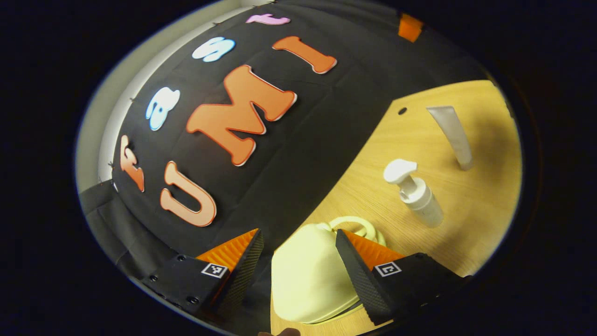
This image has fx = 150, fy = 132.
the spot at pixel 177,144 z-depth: 472 mm.
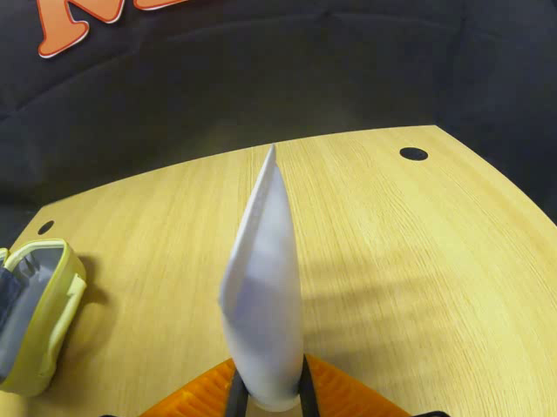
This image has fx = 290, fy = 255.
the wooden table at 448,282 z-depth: 255 mm.
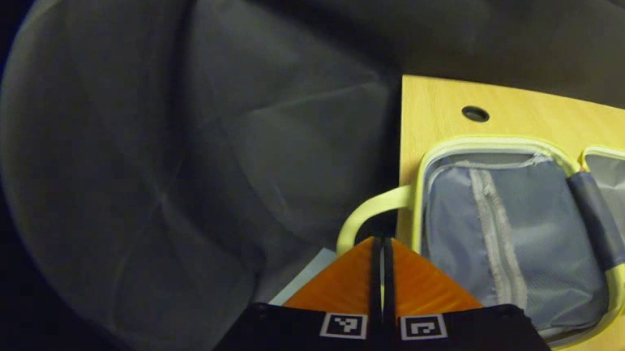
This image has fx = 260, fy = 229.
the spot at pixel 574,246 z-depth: 115 mm.
